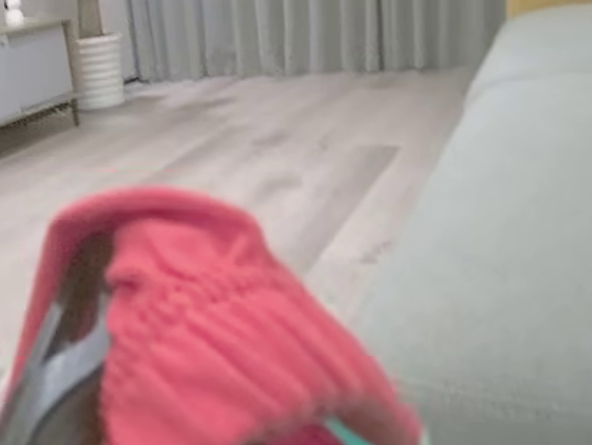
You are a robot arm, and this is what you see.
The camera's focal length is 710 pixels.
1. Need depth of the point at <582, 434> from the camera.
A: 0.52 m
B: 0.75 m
A
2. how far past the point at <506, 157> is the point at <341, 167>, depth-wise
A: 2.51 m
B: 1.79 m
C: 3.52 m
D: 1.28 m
D
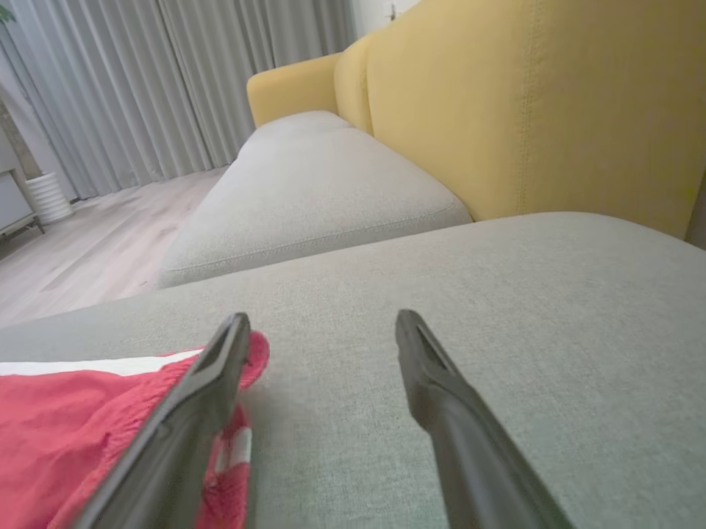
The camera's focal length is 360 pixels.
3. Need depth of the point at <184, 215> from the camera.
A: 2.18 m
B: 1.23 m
A
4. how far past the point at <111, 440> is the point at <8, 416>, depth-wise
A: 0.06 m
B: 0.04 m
B
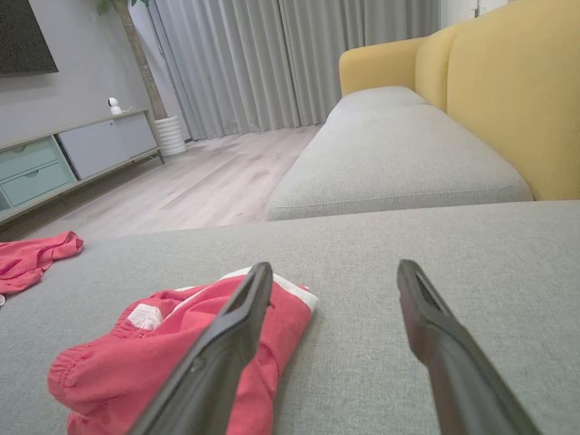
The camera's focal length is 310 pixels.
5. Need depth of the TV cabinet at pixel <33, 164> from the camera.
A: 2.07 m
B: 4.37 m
A
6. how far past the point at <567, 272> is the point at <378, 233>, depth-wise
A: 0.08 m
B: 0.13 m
B
